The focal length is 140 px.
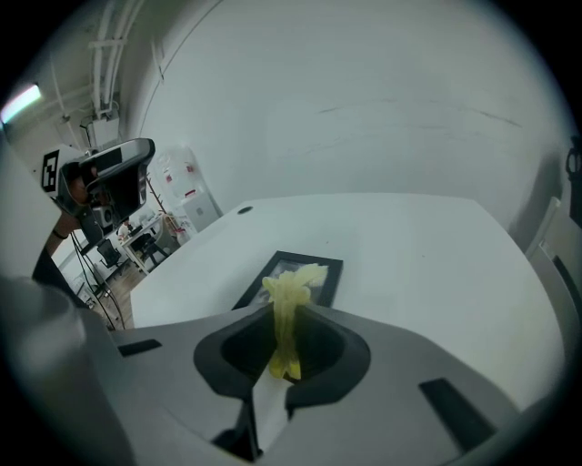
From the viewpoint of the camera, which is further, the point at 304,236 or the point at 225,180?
the point at 225,180

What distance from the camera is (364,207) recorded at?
32.5 centimetres

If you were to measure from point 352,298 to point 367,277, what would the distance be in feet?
0.135

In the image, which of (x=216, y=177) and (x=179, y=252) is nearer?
(x=179, y=252)

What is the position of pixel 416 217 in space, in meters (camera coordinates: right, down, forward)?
(0.283, -0.038, 0.241)

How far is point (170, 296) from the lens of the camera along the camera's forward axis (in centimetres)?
23.2

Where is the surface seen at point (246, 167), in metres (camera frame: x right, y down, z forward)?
(-0.285, -0.447, 0.843)

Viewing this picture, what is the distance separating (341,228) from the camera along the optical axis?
0.279 meters

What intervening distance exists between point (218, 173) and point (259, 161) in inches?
17.24

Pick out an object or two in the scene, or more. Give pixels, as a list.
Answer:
- white table (436, 264)
- bunched yellow cloth (295, 278)

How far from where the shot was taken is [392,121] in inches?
15.40

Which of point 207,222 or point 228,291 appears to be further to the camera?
point 207,222

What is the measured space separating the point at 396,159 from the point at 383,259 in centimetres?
56.9

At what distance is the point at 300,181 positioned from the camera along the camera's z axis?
0.752m

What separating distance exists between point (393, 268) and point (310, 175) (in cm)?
65.2

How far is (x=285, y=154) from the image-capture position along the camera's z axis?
0.692 metres

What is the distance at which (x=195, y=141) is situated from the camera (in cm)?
87.5

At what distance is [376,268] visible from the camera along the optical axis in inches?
7.02
